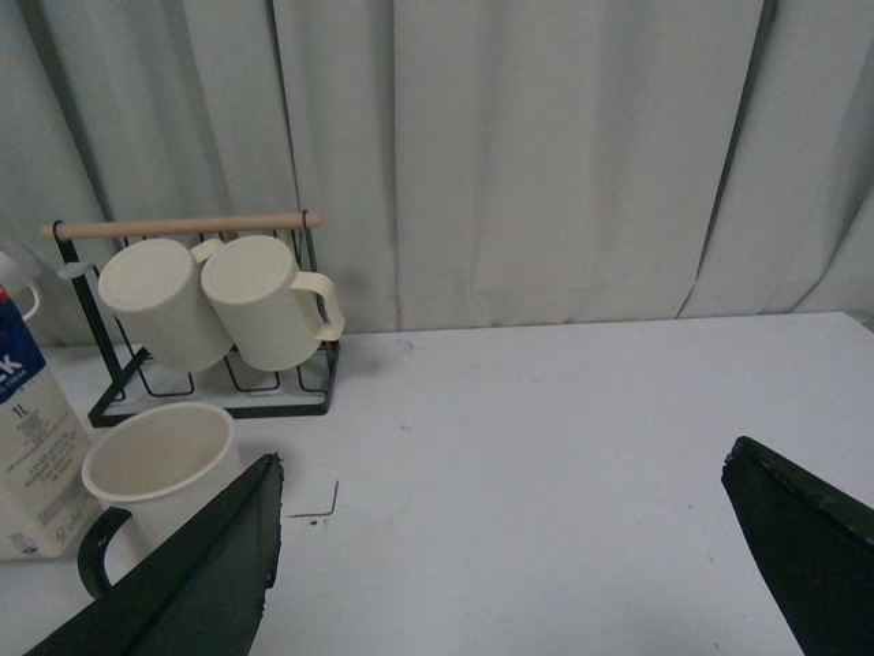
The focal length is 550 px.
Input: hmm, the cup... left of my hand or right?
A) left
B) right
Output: A
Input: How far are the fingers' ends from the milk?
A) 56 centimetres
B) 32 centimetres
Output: B
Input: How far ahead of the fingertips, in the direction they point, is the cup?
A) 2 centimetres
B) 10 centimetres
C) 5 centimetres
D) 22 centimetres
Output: D
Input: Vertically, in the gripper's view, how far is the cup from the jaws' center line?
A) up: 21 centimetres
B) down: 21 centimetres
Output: B
